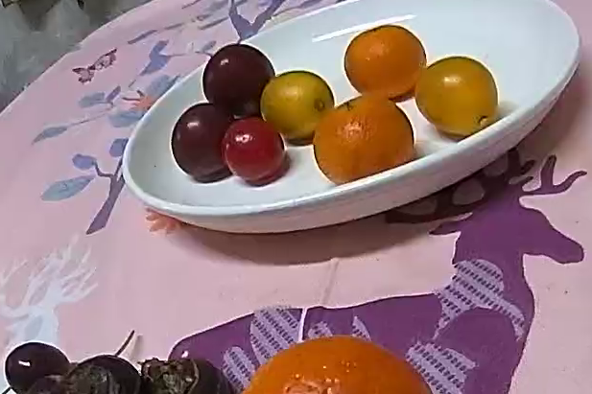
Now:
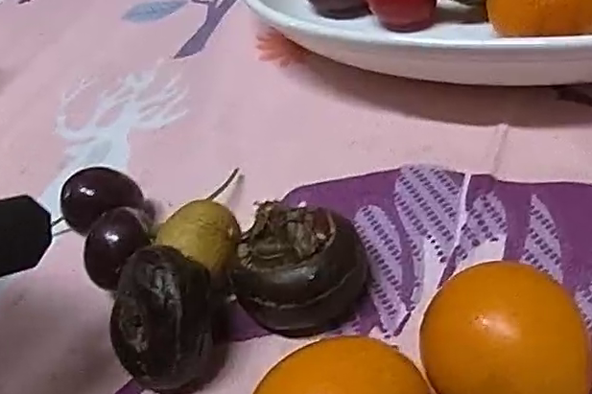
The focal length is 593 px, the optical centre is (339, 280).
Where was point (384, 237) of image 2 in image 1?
[244, 371]
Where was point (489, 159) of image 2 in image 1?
[322, 292]
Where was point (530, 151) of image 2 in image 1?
[355, 278]
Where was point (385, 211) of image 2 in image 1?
[244, 350]
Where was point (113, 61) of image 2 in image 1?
[38, 241]
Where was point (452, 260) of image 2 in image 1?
hidden
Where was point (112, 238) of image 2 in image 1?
out of view
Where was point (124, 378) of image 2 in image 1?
out of view
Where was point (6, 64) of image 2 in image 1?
out of view
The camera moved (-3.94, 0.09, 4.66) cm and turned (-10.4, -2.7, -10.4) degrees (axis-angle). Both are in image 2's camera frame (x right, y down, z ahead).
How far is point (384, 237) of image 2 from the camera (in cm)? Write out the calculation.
Same point in image 1: (244, 371)
Lens distortion: small
Corrected for the turn = (244, 371) rotated by (10.4, 2.7, 10.4) degrees = (268, 247)
Parallax in x = 268 − 384 = -116 px
Pixels from centre = 268 − 339 = -71 px
Depth = (focal length × move right − pixels from centre × move ahead) ÷ parallax = (593 × (-3.94) − (-71) × 4.66) ÷ (-116) = (-2336.42 − (-330.86)) ÷ (-116) = -2005.56 ÷ (-116) = 17.3 cm
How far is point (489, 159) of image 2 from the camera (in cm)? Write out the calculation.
Same point in image 1: (322, 292)
Lens distortion: too large to triangulate
Depth by eye ≈ 17.7 cm
